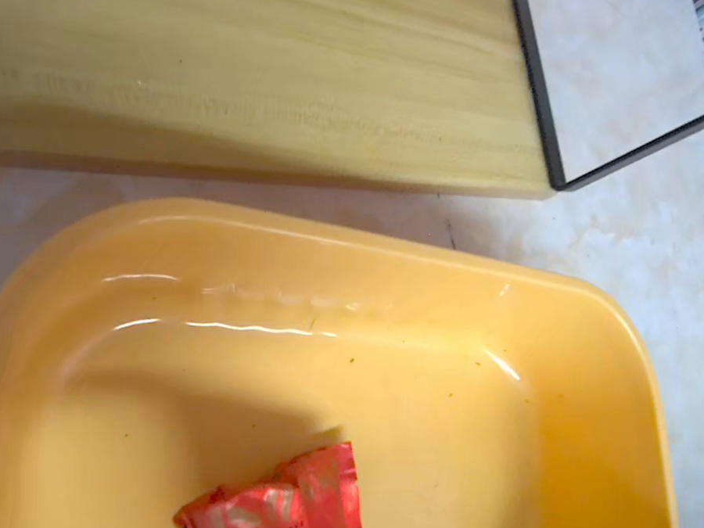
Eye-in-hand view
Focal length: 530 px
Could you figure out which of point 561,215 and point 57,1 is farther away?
point 561,215
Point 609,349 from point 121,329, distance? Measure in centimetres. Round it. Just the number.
20
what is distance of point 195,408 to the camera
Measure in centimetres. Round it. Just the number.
18
